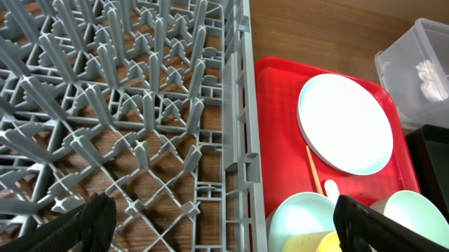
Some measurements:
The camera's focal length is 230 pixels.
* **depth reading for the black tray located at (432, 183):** 14.3 in.
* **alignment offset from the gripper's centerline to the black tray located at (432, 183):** 13.2 in to the right / 6.7 in down.
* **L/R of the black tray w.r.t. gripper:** Right.
